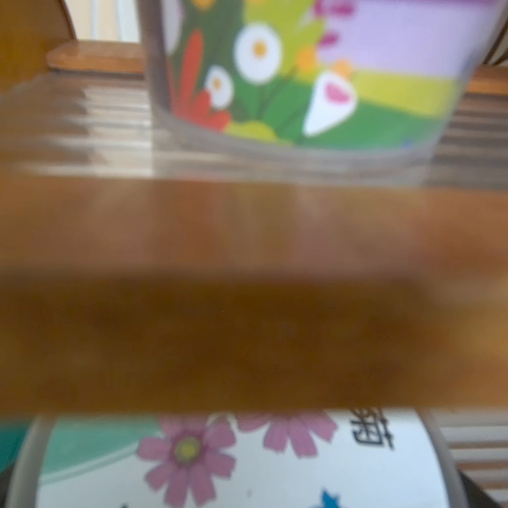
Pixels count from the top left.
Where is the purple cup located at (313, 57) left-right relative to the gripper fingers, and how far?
0.9 cm to the right
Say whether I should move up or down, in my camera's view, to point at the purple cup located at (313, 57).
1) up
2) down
1
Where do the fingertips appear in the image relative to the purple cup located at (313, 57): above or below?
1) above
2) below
2
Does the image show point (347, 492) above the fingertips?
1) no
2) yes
1
